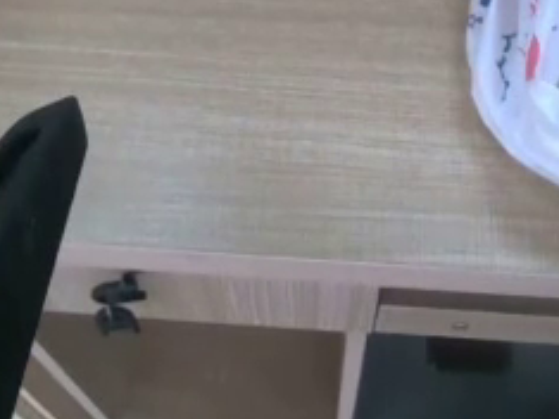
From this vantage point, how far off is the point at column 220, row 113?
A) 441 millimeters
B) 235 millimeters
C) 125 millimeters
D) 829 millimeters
A
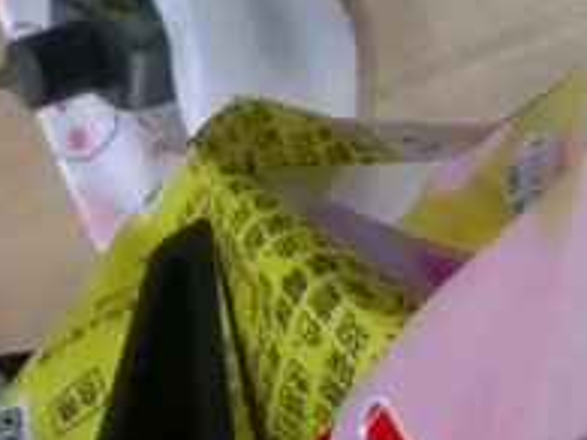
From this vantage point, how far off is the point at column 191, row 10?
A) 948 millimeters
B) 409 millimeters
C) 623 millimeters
B
